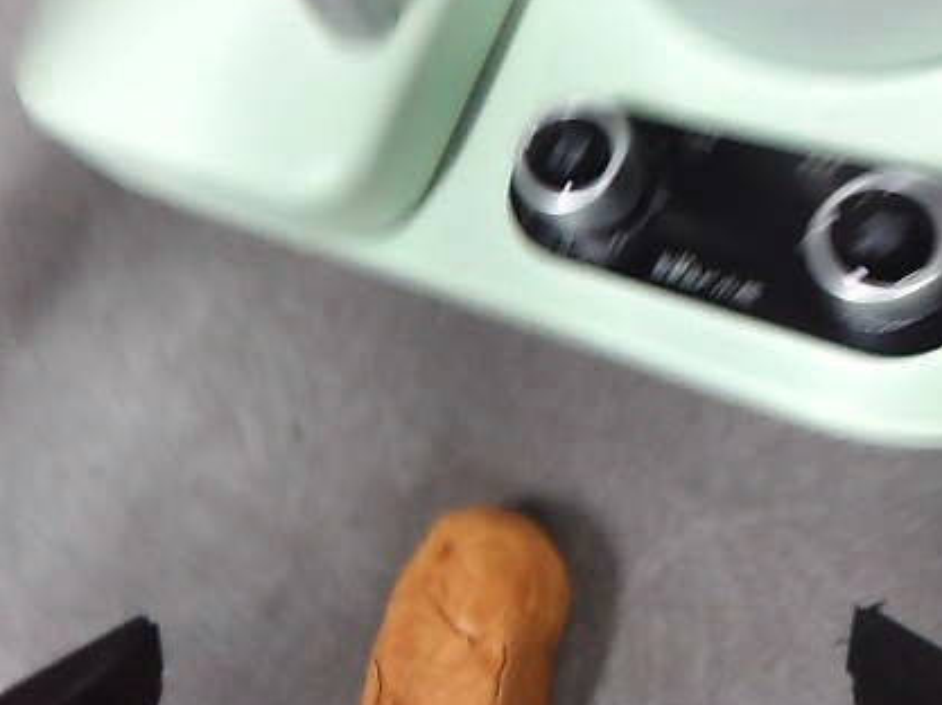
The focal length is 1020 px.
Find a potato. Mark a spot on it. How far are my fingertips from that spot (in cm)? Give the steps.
Where the fingertips would meet: at (511, 648), depth ~ 12.3 cm
Potato: at (461, 663), depth ~ 28.3 cm
Forward = object depth - fingertip depth = 28.3 - 12.3 = 16.0 cm
Right of the fingertips ~ -1.3 cm
Down from the fingertips ~ 4.3 cm
Straight-line distance = sqrt(forward**2 + right**2 + down**2) = sqrt(16.0**2 + (-1.3)**2 + 4.3**2) = 16.6 cm
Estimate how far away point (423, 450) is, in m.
0.360
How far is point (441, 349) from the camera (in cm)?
36.7
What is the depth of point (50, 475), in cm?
42.4
